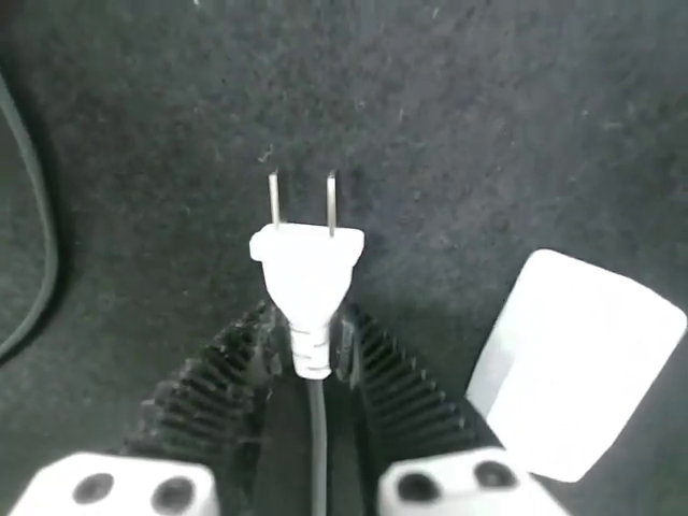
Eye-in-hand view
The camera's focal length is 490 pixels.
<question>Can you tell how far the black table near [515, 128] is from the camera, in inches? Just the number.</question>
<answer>4.3</answer>
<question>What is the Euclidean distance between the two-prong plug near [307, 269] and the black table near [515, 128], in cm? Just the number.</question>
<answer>5.6</answer>
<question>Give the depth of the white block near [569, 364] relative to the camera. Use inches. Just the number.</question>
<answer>4.3</answer>
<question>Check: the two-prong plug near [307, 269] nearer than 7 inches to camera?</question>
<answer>yes</answer>
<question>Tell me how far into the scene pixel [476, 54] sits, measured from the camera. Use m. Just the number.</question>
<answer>0.105</answer>
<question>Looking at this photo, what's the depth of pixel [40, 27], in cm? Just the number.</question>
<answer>10.6</answer>
